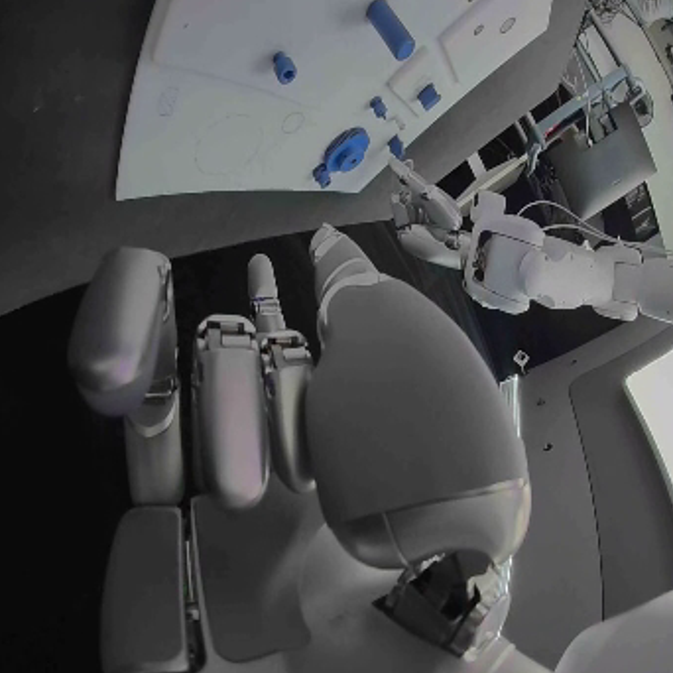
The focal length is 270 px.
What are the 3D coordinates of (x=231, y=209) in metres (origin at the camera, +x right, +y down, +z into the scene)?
(-0.126, -0.120, 0.284)

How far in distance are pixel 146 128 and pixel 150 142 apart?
0.012 meters

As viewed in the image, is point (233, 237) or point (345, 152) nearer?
point (345, 152)

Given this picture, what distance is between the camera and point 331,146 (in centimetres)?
27.1

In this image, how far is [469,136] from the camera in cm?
48.6

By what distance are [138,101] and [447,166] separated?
69.5 cm

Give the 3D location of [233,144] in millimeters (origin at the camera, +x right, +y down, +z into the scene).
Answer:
(-88, -131, 190)

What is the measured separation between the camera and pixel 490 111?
40.3cm

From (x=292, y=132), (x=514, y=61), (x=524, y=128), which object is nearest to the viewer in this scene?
(x=292, y=132)

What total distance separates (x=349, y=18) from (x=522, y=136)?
187.3 cm

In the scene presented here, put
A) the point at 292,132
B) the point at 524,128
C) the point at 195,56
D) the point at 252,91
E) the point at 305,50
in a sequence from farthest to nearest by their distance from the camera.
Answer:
1. the point at 524,128
2. the point at 292,132
3. the point at 252,91
4. the point at 305,50
5. the point at 195,56

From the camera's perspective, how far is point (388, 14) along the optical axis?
0.114 m

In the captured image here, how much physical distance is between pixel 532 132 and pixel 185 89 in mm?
1624

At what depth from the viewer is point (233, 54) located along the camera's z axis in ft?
0.350

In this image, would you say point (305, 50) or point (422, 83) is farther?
point (422, 83)

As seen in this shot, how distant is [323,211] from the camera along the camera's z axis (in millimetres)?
464

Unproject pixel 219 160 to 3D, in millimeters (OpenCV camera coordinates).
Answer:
(-103, -123, 196)

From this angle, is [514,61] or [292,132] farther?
[514,61]

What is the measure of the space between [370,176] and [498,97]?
28.8 centimetres

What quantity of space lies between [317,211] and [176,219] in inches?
10.43

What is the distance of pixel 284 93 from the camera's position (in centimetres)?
15.6

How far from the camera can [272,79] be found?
13.9 centimetres

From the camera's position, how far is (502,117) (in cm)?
45.7
